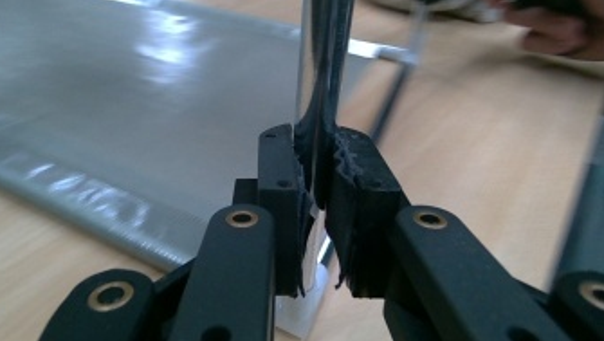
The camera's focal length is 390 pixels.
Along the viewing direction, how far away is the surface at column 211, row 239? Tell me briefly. Looks like 7.0 cm.
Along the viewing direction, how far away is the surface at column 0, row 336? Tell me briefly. Looks like 13.4 cm.
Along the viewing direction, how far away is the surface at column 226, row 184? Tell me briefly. Looks like 20.6 cm.
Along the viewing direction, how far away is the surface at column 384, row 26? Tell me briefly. Looks like 40.8 cm.
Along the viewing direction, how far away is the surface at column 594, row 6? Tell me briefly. Looks like 28.5 cm.
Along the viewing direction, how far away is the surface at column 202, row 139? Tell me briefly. Looks like 23.4 cm.
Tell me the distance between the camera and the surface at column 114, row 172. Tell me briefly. 20.4 cm.
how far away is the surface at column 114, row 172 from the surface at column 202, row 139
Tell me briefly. I get 5.4 cm.
